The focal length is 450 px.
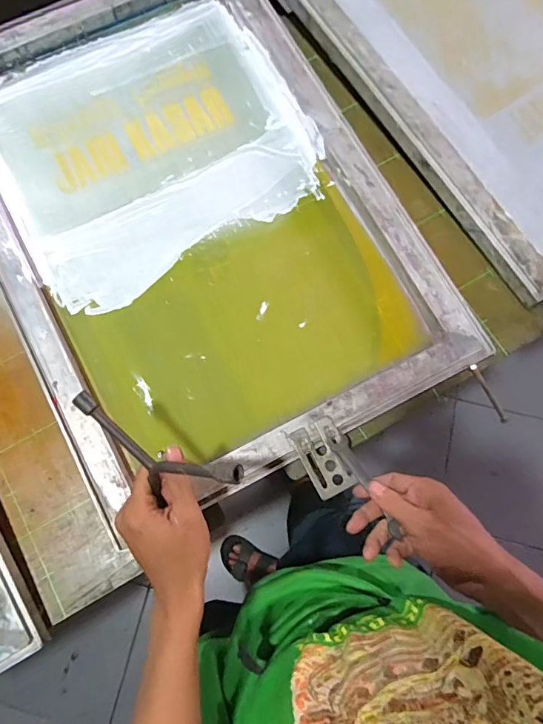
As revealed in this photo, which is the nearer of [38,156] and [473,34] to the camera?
[38,156]

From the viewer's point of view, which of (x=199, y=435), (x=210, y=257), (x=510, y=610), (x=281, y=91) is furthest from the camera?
(x=281, y=91)

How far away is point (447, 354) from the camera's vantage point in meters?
0.545

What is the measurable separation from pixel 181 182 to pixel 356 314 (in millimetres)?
290

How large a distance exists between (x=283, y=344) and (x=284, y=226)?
162 mm

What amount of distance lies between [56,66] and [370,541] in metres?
0.760

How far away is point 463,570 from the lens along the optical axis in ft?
1.286

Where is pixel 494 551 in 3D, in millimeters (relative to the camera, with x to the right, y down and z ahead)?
(191, 165, 396)

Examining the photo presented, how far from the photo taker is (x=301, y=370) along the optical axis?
54.8 cm

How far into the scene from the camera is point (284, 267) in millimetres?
583

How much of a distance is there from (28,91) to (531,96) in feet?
2.309

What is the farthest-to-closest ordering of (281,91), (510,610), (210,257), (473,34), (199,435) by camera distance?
(473,34) > (281,91) > (210,257) > (199,435) > (510,610)

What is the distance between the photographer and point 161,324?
0.550 m

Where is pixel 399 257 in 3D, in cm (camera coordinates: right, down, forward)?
(15.4, -12.7, 57.6)

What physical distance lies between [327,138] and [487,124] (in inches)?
8.96

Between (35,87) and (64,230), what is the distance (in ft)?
0.759

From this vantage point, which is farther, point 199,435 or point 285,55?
point 285,55

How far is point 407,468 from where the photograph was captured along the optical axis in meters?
1.437

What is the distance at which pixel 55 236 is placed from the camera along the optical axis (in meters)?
0.573

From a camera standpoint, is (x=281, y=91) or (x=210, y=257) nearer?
(x=210, y=257)

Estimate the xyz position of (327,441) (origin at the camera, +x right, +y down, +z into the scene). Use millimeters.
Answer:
(60, 90, 501)

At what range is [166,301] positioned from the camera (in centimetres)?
55.7

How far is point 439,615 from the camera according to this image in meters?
0.370
